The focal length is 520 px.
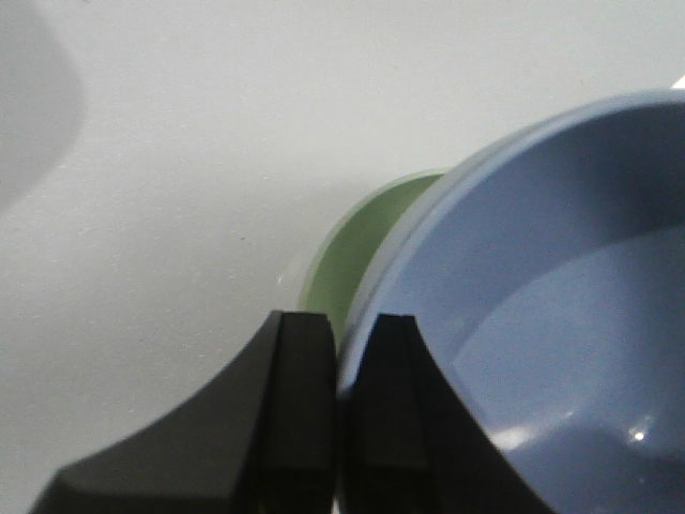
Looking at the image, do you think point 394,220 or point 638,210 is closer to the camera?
point 638,210

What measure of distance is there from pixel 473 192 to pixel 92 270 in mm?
186

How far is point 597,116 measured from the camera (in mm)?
122

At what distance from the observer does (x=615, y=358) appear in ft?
0.52

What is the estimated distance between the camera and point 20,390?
230mm

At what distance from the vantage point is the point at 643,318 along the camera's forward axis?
0.16 meters

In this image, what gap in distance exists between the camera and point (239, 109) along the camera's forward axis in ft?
0.86

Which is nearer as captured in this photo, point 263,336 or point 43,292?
point 263,336

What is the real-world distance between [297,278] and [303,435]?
18.1cm

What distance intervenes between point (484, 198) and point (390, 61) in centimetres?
16.9

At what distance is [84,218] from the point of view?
24.3 centimetres

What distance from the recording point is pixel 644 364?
0.521ft

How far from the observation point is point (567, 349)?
0.16 metres

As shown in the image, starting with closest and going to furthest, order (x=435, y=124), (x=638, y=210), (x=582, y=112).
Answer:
(x=582, y=112) < (x=638, y=210) < (x=435, y=124)

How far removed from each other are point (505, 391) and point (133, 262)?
17.4 cm

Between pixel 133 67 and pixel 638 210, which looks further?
pixel 133 67

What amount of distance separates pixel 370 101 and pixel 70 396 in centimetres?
20.0

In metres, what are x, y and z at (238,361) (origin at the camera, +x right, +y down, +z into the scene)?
(-0.018, 0.022, 0.091)

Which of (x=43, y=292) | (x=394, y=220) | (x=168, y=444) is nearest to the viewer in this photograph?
(x=168, y=444)

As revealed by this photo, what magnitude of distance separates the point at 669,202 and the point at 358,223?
4.02 inches

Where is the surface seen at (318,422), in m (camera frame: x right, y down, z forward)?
(-0.004, 0.029, 0.080)

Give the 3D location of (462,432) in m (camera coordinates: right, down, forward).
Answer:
(0.018, 0.029, 0.078)

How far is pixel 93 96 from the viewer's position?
0.25 m
